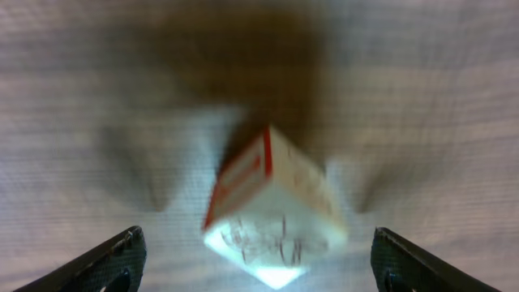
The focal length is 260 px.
How far must the arm move sideways so the gripper is aligned with the block in inches? Count right as positive.
0.2
In this picture, how far from the camera is the block in inches?
2.7
